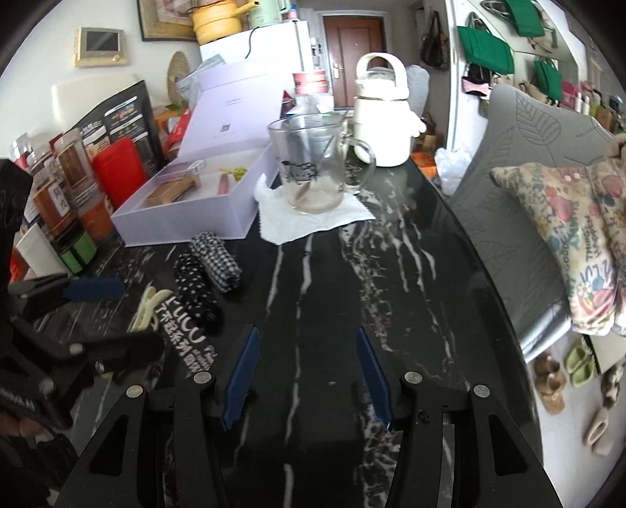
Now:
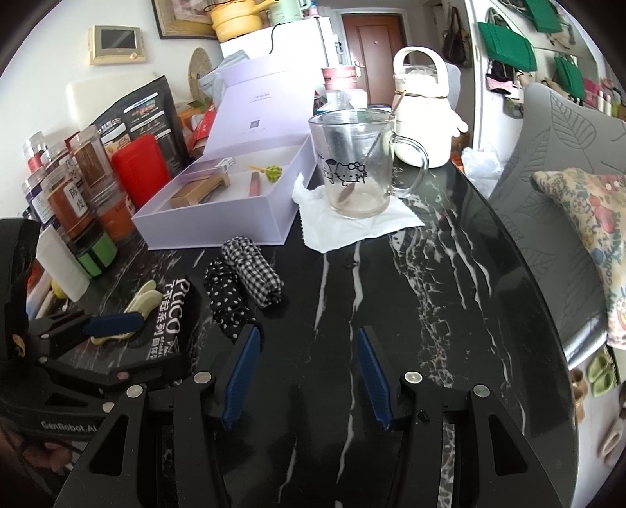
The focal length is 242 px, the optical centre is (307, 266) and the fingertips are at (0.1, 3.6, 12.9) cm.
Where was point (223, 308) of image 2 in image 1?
[188, 291]
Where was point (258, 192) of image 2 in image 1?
[225, 192]
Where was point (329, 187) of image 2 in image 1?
[286, 186]
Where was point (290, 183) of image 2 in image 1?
[253, 182]
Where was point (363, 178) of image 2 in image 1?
[315, 177]
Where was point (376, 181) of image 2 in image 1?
[330, 179]
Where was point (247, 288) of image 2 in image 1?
[209, 275]
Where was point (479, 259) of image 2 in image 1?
[426, 248]
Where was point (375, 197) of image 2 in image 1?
[329, 194]
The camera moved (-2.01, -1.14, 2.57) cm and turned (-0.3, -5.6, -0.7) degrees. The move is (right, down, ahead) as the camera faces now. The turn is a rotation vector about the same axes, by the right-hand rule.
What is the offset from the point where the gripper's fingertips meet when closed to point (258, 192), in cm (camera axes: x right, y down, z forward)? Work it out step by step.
In image 1: (225, 192)
Lens distortion: small
Without the rotation = (225, 192) rotated by (0.3, 5.6, 0.7) degrees = (251, 192)
Shift in x = 251 - 258 = -7 px, too small to triangulate
Estimated depth ≈ 32.0 cm
Right of the camera ≈ -6.9 cm
Down from the camera ≈ -10.3 cm
From the fingertips = (right, down, depth) - fingertips = (-6.9, -10.3, 32.0) - (0.1, 3.6, 12.9) = (-7.0, -13.9, 19.1) cm
Between the fingers? no
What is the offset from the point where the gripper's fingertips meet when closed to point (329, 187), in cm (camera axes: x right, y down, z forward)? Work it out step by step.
In image 1: (286, 186)
Lens distortion: too large to triangulate
Estimated depth ≈ 24.4 cm
Right of the camera ≈ 2.3 cm
Down from the camera ≈ -8.4 cm
From the fingertips = (right, down, depth) - fingertips = (2.3, -8.4, 24.4) - (0.1, 3.6, 12.9) = (2.2, -12.0, 11.5) cm
Between the fingers? no
